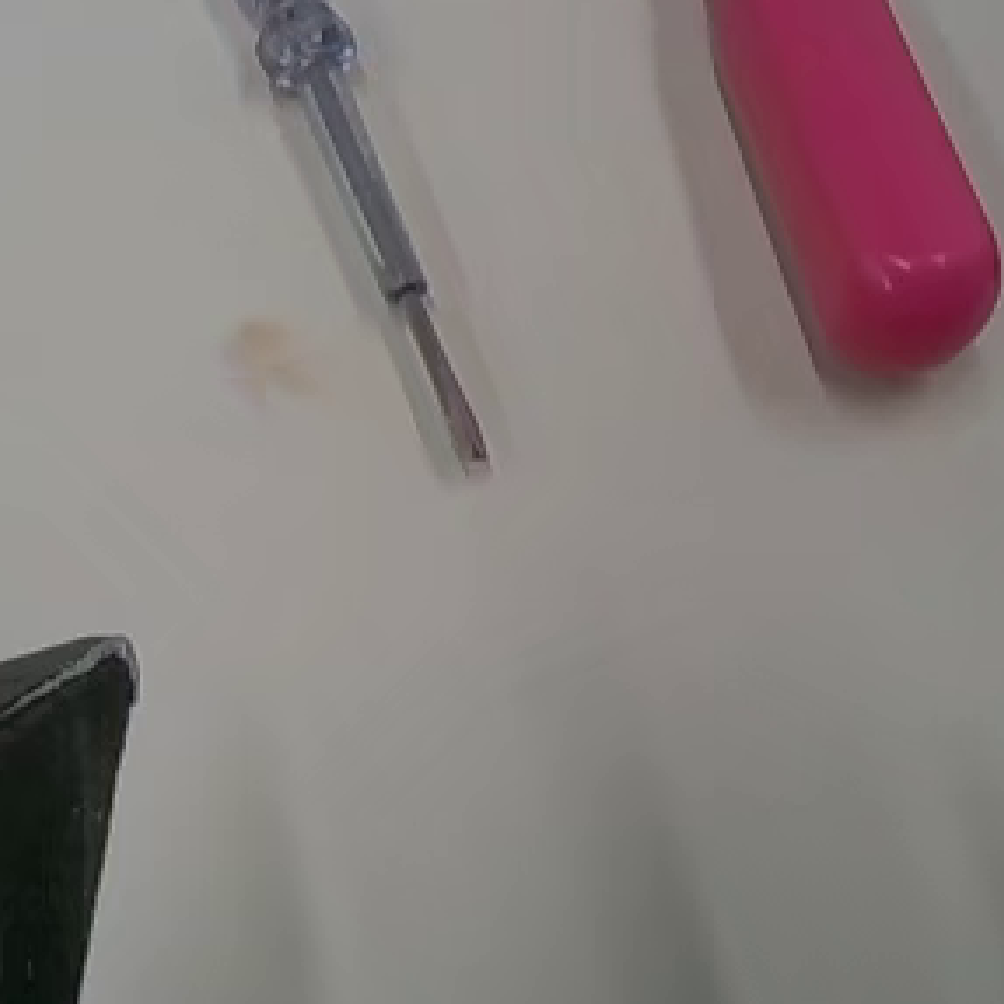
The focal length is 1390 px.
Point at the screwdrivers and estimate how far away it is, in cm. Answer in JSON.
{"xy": [813, 89], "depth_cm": 17.0}
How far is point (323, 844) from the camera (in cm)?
15.0
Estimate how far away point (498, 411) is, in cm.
17.2
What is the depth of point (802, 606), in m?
0.163
